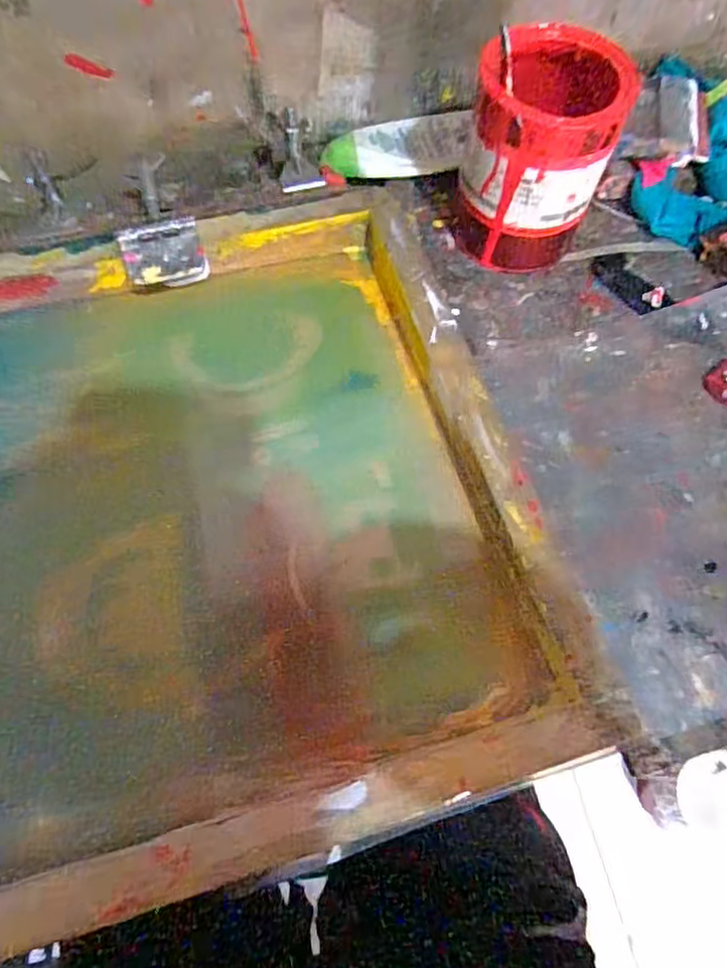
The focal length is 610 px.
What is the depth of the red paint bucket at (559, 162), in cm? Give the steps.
Edge pixels: (567, 24), (522, 273)
Real size ≈ 19.8 cm
Size in the image = sqrt((567 - 522)^2 + (273 - 24)^2) = 253 px
Distance from the camera = focal length * real size / size in the image = 610 * 19.8 / 253 = 47.7 cm
